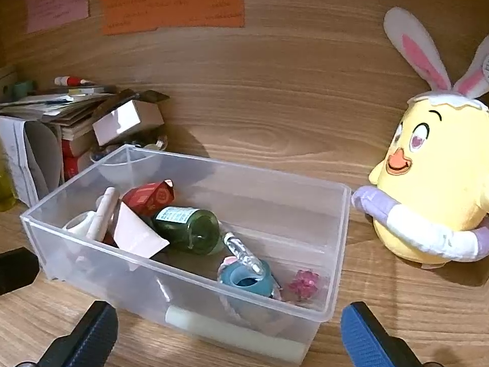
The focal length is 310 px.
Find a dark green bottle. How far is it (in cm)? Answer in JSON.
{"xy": [192, 229], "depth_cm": 26.7}
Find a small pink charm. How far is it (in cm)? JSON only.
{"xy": [304, 284], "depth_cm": 27.0}
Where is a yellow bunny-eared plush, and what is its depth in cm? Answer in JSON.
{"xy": [442, 165], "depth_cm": 21.8}
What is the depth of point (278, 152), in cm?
41.1
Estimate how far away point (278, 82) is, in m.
0.36
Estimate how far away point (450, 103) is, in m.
0.22
